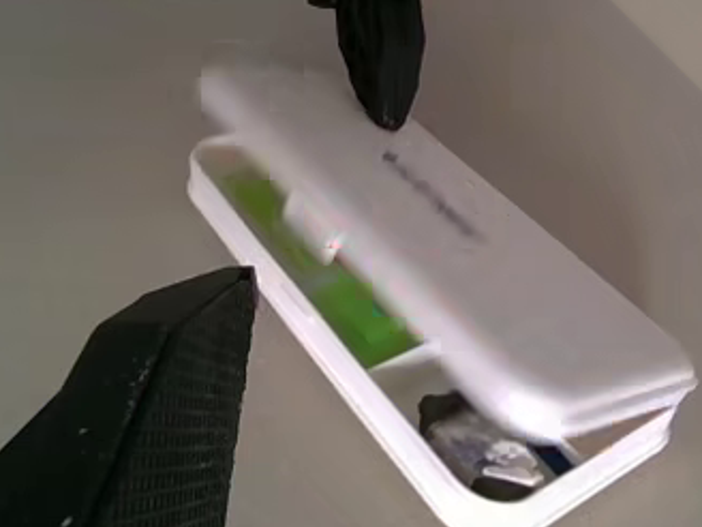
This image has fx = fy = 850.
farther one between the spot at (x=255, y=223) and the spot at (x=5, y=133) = the spot at (x=5, y=133)
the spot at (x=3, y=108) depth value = 38.5cm
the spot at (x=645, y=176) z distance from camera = 36.3cm
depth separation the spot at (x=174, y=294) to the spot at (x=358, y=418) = 16.6cm
